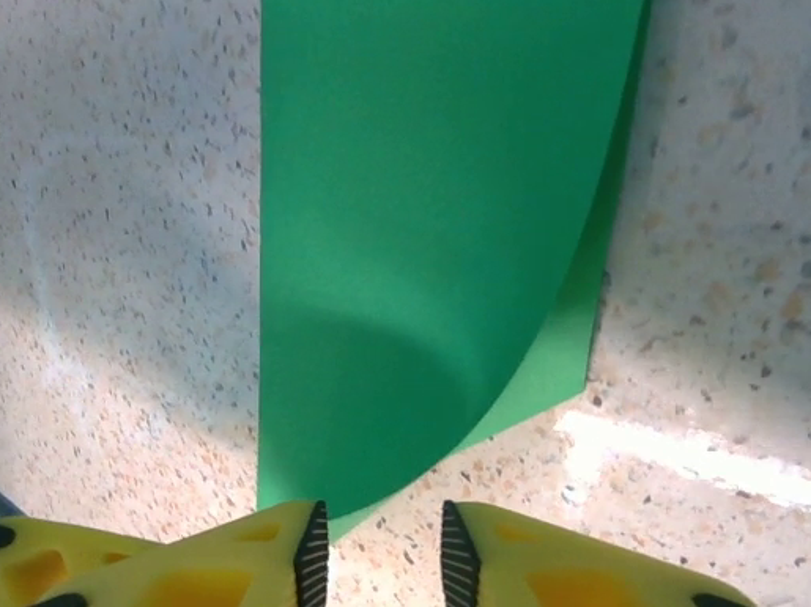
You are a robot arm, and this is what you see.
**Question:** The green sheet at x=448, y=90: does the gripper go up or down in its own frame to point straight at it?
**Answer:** up

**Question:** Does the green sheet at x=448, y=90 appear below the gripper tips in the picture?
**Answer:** no

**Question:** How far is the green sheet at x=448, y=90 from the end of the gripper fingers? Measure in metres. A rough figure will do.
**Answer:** 0.09

